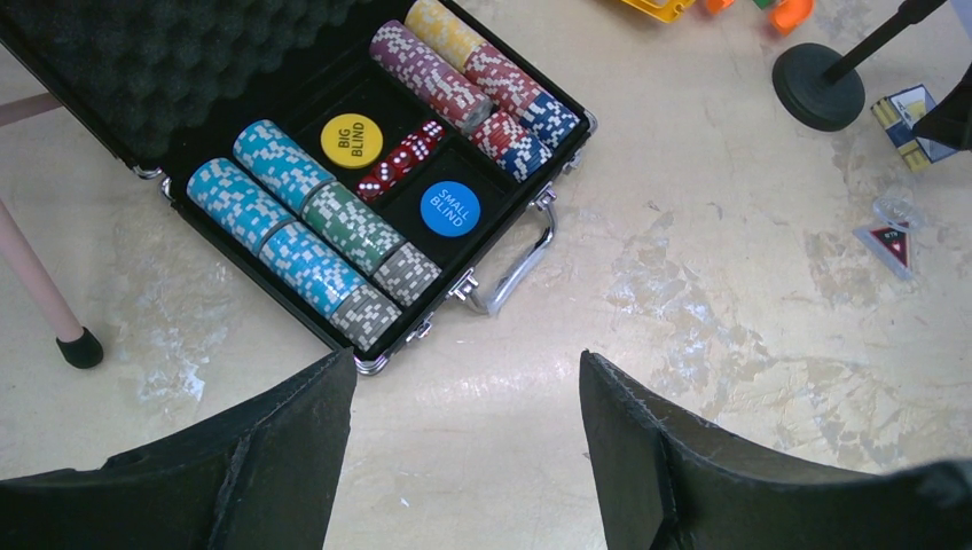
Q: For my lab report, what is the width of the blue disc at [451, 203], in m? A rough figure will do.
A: 0.05 m
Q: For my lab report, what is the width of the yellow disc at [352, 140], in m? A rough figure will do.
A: 0.05 m
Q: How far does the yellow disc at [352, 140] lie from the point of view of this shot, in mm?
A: 411 mm
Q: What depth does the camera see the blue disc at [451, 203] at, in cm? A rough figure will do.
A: 41 cm
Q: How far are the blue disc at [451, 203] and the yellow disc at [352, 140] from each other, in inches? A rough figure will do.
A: 4 in
